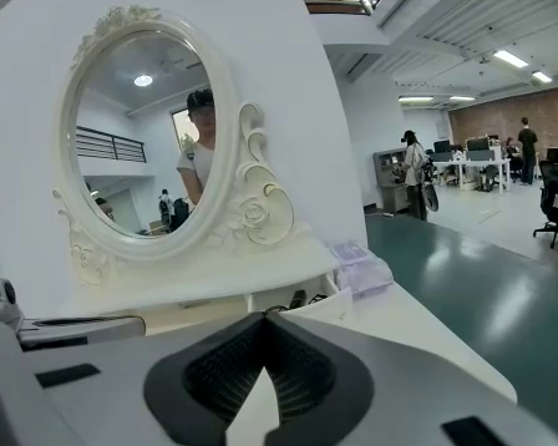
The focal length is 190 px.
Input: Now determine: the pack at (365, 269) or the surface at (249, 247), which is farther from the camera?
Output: The surface at (249, 247).
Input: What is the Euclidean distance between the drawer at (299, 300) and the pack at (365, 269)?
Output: 13.4 cm.
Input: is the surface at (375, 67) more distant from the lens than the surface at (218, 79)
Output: Yes.
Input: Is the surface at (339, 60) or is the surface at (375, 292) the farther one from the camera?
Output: The surface at (339, 60).
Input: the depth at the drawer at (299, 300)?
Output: 31.3 cm.
